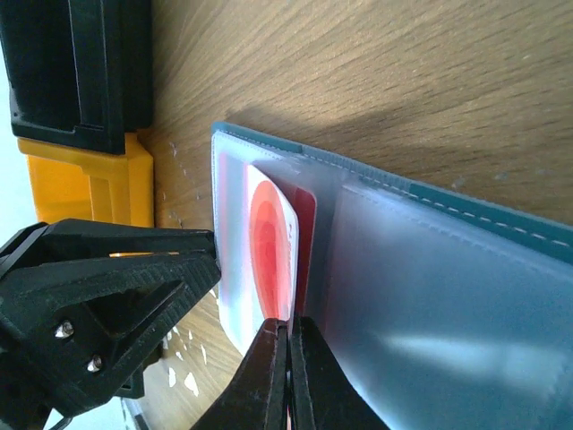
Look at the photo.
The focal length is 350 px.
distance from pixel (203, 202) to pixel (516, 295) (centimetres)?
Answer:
15.9 cm
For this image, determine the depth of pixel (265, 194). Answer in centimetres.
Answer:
10.3 cm
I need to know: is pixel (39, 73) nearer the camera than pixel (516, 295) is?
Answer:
No
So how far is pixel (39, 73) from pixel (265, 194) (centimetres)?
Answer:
31.4 cm
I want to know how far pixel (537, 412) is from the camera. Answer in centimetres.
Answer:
6.1 cm
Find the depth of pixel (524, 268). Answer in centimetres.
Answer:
5.9 cm
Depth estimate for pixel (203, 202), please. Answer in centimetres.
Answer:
19.2 cm
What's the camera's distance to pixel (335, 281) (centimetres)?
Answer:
9.6 cm
